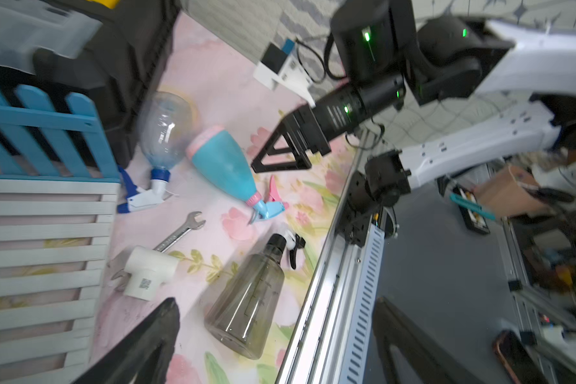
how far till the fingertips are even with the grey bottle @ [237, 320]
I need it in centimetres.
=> 11.0
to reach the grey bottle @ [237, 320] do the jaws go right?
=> No.
